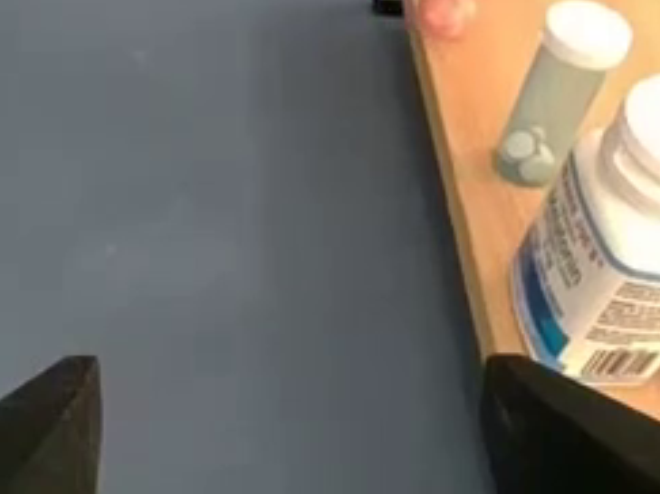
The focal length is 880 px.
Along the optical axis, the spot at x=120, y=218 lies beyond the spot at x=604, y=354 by 8.3 centimeters.
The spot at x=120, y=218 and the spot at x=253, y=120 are 8.0 centimeters apart.
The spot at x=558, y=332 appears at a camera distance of 25.9 centimeters.
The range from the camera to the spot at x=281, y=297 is 32.8 centimeters.
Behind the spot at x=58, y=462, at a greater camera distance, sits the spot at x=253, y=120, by 30.5 centimeters.
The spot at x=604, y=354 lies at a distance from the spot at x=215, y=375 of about 12.5 centimeters.
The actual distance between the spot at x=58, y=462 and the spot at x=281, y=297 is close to 24.7 centimeters.
